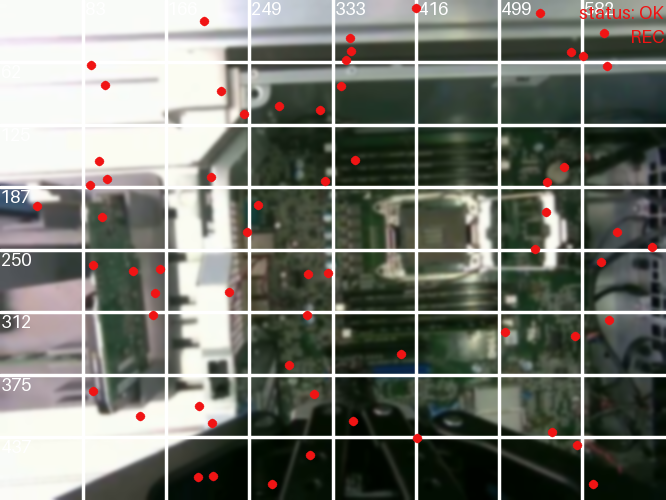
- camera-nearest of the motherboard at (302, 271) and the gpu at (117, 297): The gpu.
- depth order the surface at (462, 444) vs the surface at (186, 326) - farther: The surface at (186, 326).
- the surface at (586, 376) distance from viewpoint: 14.6 inches.
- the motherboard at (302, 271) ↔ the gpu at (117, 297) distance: 5.8 inches.
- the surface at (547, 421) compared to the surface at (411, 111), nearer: The surface at (411, 111).
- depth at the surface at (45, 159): 14.5 inches.
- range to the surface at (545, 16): 14.8 inches.
